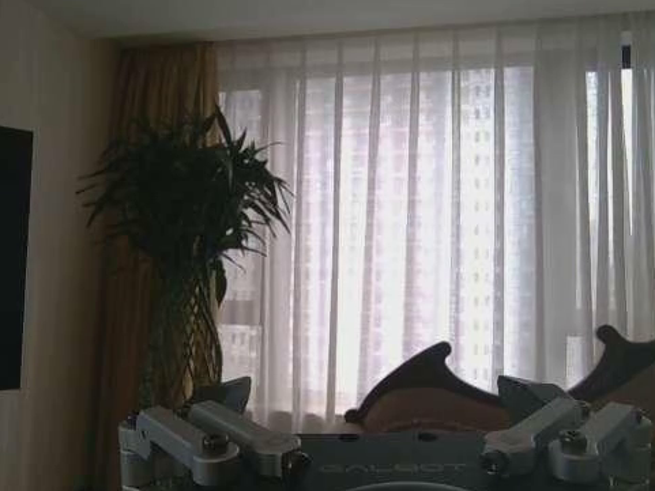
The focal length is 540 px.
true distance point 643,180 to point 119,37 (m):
2.55
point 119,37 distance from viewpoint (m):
2.67
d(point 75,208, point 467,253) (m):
1.83
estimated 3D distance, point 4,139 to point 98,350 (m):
1.17
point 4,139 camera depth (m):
1.94
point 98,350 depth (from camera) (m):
2.69
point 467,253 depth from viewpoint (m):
2.46
